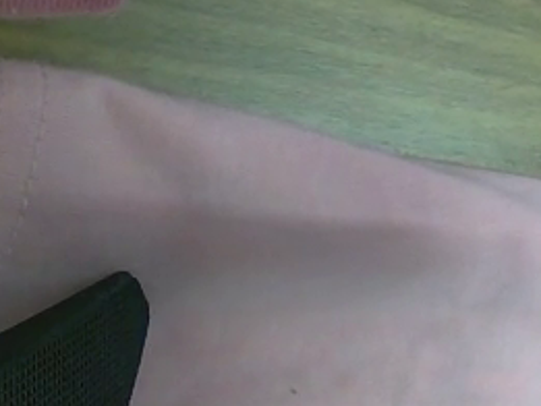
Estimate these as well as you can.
depth from camera for the surface at (x=243, y=17)
About 162mm.

How far away from the viewer does the surface at (x=1, y=195) sit?
I'd say 147mm.

If I'm looking through this camera, how far away is the surface at (x=390, y=150)?
The camera is 177mm from the surface at (x=390, y=150).

How far is the surface at (x=502, y=27) from where the picture was taken?
Close to 184mm.

Distance of the surface at (x=185, y=197) from the lens?
Roughly 162mm.

What's the straight distance from the surface at (x=1, y=195) over to the surface at (x=191, y=243)?
It comes to 36mm.

